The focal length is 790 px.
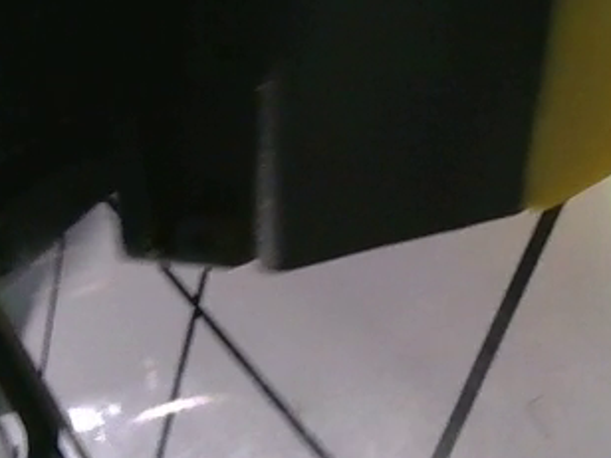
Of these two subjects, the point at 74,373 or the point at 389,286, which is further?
the point at 74,373

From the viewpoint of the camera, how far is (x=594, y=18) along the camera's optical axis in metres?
0.086

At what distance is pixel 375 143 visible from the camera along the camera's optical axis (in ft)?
0.311

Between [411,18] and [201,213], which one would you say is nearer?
[411,18]

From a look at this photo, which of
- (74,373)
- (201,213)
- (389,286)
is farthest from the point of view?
(74,373)

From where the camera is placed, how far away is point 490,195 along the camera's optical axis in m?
0.095

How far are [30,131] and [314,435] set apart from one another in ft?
0.418

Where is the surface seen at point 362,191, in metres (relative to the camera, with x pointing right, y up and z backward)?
(0.007, 0.005, -0.097)

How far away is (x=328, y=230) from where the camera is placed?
100mm

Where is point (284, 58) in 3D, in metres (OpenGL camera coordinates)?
(-0.002, 0.019, -0.093)

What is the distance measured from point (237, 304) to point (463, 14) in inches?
5.66

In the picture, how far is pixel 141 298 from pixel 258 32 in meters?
0.183

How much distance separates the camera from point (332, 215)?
0.326 ft

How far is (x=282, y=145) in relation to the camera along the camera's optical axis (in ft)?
0.318

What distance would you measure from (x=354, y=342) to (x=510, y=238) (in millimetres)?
52

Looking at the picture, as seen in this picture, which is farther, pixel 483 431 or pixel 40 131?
pixel 483 431

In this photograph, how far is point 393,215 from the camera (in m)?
0.098

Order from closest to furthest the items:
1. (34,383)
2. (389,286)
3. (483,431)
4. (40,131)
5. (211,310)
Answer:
(40,131) < (483,431) < (389,286) < (211,310) < (34,383)

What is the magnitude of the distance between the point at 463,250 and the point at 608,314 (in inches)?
1.35

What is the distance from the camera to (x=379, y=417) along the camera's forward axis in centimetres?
17.2

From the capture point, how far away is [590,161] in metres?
0.095

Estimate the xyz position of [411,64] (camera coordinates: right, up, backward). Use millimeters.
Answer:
(12, 19, -90)
